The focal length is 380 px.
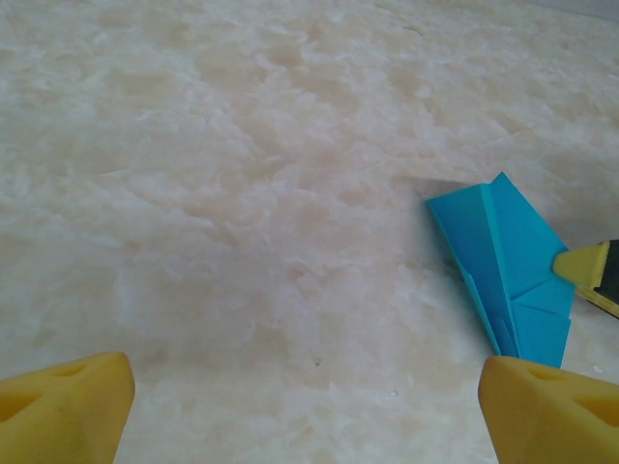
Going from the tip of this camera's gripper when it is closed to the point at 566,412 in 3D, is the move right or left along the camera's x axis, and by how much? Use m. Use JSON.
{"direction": "right", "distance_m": 0.045}

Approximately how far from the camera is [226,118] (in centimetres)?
34.6

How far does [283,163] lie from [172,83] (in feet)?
0.432

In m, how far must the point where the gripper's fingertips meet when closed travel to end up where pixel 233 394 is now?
0.174

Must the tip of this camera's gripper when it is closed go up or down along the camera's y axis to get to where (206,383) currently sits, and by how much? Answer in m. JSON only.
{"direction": "down", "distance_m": 0.062}

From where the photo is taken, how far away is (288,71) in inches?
15.29

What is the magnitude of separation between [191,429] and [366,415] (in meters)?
0.114

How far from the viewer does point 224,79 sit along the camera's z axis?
0.367 m

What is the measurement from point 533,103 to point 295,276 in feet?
1.201

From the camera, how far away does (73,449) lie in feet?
0.237

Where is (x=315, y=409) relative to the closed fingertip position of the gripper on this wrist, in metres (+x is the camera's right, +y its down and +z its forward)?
(0.008, 0.081, 0.158)

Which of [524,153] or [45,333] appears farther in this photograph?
[524,153]

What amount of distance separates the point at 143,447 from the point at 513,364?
0.222 metres

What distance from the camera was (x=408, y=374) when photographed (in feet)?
0.898

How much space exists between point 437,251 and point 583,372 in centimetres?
14.7

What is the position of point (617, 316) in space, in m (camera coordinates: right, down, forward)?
(0.224, 0.058, 0.267)

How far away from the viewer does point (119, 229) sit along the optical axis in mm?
281

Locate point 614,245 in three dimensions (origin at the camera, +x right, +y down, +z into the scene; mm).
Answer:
(206, 6, 249)

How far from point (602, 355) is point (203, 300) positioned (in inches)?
12.77

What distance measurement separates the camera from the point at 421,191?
13.82 inches

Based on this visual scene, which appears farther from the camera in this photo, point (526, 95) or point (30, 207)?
point (526, 95)

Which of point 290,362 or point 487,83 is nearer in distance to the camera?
point 290,362

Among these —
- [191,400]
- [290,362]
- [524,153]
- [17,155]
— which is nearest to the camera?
[191,400]

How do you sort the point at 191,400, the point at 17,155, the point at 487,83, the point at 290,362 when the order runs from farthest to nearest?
1. the point at 487,83
2. the point at 17,155
3. the point at 290,362
4. the point at 191,400

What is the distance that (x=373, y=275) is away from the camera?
0.996ft

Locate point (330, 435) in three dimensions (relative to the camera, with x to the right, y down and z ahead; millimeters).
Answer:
(18, 130, 246)

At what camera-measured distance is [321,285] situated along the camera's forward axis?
291 mm
